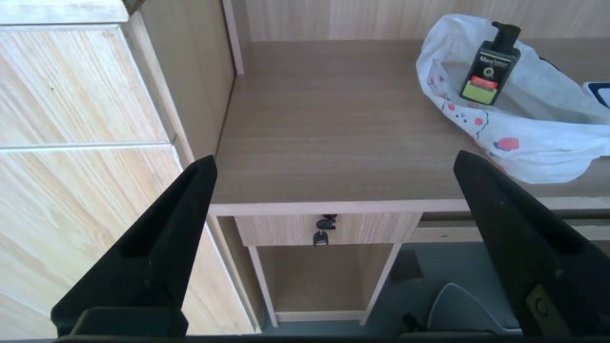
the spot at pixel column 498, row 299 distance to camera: 1.05 meters
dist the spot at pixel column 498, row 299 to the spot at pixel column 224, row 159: 1.06 meters
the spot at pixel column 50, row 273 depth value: 0.58 meters
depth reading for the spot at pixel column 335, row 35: 0.72 meters
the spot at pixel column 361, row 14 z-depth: 0.68 meters
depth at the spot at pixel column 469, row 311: 1.03 meters
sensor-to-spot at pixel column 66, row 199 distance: 0.41 meters
